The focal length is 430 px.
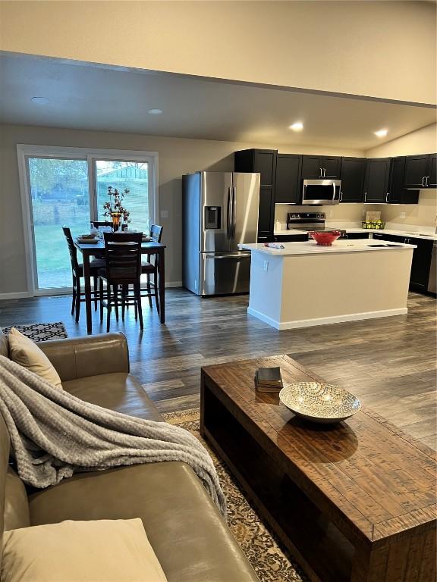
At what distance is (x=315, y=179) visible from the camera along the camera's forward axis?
22.9 ft

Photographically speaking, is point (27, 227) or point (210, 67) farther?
point (27, 227)

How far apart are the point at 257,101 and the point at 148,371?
3.64 metres

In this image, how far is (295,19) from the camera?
279cm

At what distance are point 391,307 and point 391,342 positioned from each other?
3.76 feet

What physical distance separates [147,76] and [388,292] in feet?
12.1

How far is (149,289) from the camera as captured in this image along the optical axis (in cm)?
519

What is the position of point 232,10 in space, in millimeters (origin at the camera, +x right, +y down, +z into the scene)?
(85, -1692, 2607)

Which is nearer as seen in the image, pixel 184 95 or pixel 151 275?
pixel 184 95

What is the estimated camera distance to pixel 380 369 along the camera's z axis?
3.63m

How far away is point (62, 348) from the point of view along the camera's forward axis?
2.29 metres

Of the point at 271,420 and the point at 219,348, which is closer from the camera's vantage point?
the point at 271,420

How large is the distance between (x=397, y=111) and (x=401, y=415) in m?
4.89

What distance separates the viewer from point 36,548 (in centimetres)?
101

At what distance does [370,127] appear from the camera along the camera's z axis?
6.63 m

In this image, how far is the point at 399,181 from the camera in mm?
6984

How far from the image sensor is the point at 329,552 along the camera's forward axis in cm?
162

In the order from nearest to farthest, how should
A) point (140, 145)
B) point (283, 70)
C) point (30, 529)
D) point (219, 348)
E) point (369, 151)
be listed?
point (30, 529), point (283, 70), point (219, 348), point (140, 145), point (369, 151)

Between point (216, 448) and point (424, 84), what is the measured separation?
9.97ft

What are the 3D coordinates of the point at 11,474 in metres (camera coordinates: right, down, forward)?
(-0.66, 0.59, 1.39)

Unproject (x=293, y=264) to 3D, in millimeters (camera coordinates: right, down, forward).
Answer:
(806, -288, 4613)

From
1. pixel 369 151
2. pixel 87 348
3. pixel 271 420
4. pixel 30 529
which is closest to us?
pixel 30 529

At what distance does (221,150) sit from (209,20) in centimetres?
407
